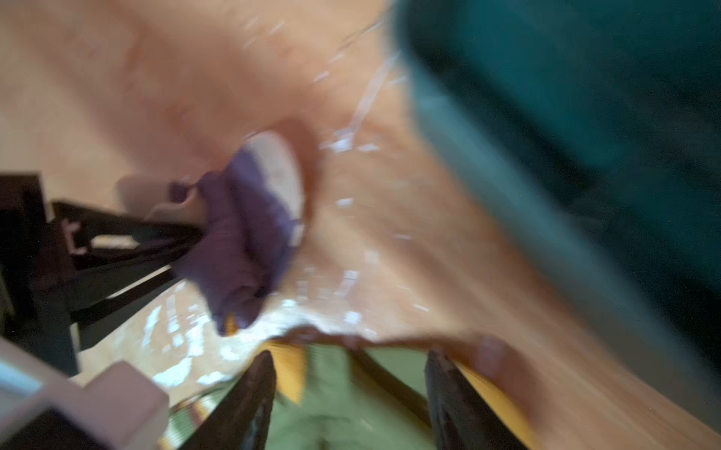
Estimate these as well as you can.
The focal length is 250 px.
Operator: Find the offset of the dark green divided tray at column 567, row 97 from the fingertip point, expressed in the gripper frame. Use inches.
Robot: 6 in right, 3 in up and 5 in forward, gripper frame.
